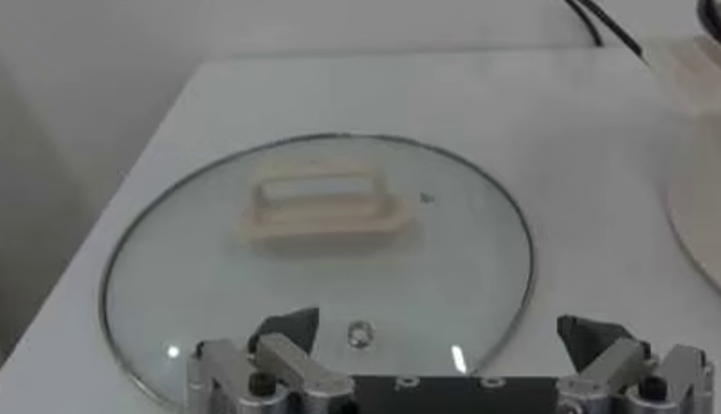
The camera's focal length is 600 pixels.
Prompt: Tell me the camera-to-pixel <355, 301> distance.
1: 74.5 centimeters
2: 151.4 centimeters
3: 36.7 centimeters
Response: 3

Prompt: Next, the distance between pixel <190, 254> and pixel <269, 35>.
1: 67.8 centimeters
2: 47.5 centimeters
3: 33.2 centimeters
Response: 3

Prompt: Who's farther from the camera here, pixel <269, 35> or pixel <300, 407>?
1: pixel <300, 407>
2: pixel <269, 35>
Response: 2

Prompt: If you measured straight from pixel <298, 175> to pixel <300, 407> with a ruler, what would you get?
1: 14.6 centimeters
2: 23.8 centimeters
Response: 2

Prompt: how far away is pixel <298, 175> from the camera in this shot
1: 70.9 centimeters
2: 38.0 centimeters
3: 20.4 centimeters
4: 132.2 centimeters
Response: 2

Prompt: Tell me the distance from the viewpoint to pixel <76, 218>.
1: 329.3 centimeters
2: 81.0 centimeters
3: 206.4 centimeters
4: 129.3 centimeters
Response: 2

